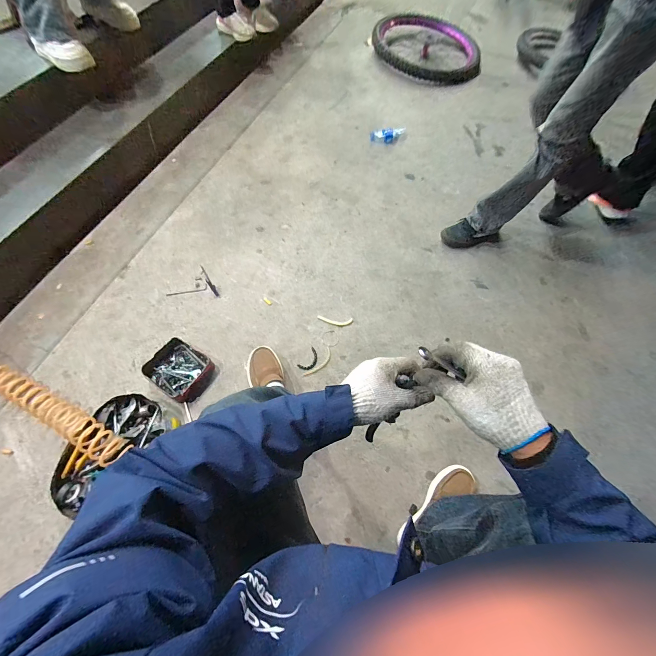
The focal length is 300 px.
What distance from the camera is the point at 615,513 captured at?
0.30m

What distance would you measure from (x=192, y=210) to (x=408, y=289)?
0.91 metres

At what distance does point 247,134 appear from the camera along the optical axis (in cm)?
144.4

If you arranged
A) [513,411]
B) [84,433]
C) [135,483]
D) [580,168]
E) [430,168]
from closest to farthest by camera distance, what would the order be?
[135,483]
[513,411]
[84,433]
[580,168]
[430,168]

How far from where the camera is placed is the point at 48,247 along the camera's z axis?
1092 mm

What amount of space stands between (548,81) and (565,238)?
0.61 metres

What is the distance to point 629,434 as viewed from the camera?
0.89m

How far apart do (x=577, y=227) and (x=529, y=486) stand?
1.36 m

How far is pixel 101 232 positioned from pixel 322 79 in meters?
1.29

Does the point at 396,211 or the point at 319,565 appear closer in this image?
the point at 319,565

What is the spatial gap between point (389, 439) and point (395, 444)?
24 millimetres

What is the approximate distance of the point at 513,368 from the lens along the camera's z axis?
0.34 metres

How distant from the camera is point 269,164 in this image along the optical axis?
1.38 meters

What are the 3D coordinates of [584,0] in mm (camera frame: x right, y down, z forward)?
(635, -812, 781)

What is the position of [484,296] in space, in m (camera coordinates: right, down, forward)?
(0.576, -0.115, 1.135)

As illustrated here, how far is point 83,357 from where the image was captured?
95.1cm

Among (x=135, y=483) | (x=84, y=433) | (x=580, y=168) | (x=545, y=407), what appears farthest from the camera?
(x=580, y=168)

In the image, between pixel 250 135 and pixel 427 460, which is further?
pixel 250 135

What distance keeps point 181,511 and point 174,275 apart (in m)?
0.98

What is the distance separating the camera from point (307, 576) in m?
0.28

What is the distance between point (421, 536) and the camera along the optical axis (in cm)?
67.2

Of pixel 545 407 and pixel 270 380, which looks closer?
pixel 270 380

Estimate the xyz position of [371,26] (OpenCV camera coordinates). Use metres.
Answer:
(0.253, -1.763, 1.823)
